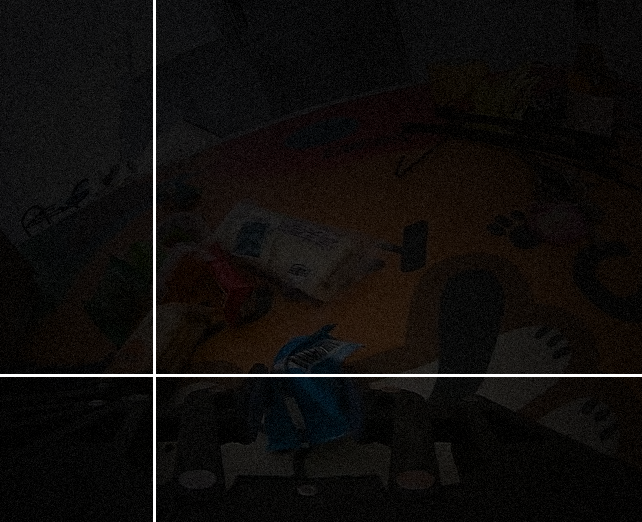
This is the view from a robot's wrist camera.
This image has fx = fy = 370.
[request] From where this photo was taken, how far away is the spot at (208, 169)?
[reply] 18.2 inches
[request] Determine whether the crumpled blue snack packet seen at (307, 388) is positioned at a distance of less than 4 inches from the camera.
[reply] Nope
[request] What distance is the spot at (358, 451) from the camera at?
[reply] 5.6 inches
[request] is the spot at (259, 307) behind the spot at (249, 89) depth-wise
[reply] Nope
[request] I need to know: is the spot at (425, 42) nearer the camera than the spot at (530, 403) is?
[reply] Nope
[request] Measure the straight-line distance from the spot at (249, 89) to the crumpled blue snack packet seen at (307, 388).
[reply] 39.0 inches
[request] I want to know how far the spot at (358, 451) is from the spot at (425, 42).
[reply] 67.6 inches
